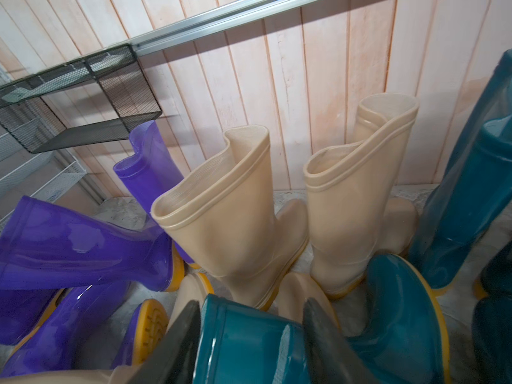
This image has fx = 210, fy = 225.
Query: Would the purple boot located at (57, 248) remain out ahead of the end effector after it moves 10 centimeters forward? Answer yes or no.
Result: yes
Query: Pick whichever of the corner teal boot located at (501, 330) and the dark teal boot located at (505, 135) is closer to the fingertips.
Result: dark teal boot
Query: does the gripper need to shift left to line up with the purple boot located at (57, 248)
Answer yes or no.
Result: yes
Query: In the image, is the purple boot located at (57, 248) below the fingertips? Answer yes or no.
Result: no
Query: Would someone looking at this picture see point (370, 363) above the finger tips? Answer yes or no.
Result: no
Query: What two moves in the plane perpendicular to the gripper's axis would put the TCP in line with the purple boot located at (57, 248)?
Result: left: 30.1 centimeters / down: 13.4 centimeters
